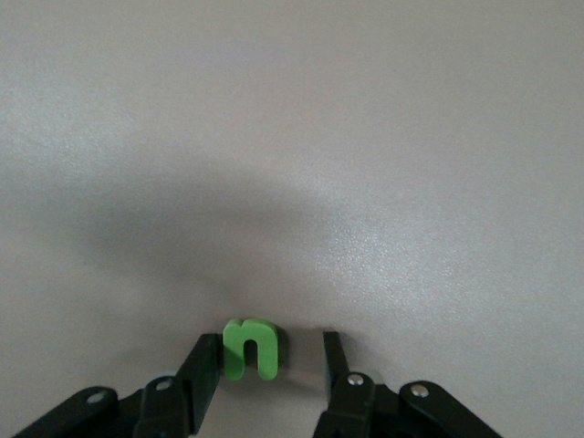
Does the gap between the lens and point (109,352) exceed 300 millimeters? no
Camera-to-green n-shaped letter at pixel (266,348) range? about 148 millimeters
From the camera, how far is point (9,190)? about 157 millimeters
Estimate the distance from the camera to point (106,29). about 162 millimeters
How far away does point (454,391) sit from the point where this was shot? about 156 millimeters
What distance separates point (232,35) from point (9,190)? about 123 millimeters
